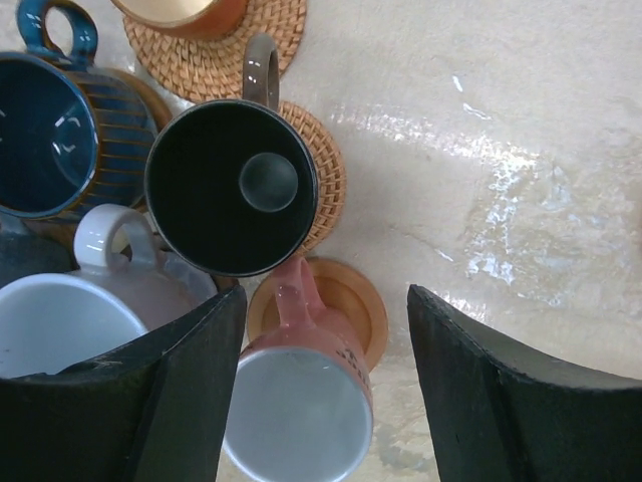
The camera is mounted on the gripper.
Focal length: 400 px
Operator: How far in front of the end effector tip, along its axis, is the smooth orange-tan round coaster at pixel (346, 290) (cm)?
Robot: 5
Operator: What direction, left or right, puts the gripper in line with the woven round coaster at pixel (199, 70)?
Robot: left
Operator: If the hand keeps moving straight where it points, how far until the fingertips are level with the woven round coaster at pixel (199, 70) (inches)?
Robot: 6
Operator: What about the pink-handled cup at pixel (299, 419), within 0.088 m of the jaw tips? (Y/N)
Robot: Y
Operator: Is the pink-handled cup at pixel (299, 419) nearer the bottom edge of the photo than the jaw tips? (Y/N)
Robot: Y
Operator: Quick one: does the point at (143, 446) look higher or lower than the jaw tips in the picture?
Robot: lower
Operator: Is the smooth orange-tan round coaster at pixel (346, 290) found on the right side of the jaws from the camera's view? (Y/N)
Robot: Y
